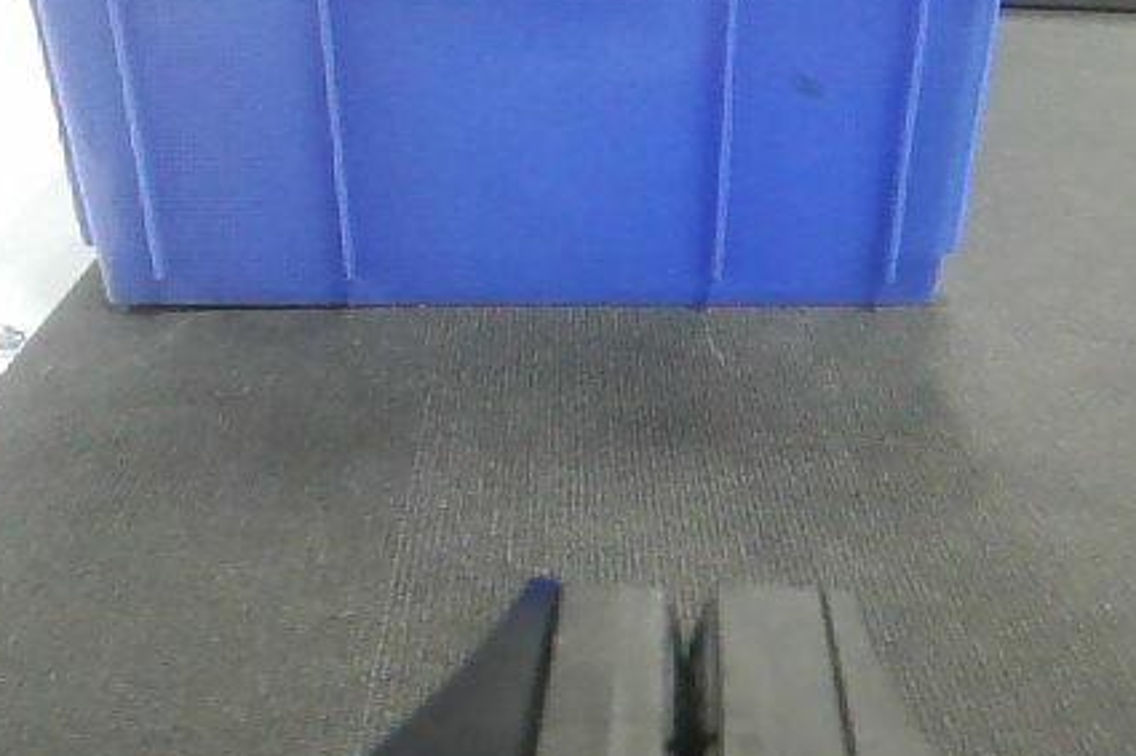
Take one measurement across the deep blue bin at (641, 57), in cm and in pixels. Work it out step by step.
Actual size ≈ 32.3 cm
Endpoints: (49, 57), (987, 57)
Apparent size = 987 − 49 = 938 px
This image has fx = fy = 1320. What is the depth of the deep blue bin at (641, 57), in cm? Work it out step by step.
Distance = focal length × actual size / apparent size = 1320 × 32.3 / 938 = 45.5 cm
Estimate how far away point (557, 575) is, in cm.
34.7
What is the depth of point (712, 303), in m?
0.51
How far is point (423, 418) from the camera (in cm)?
42.0
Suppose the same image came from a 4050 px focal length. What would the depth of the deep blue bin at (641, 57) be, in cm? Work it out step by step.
Distance = focal length × actual size / apparent size = 4050 × 32.3 / 938 = 139.5 cm
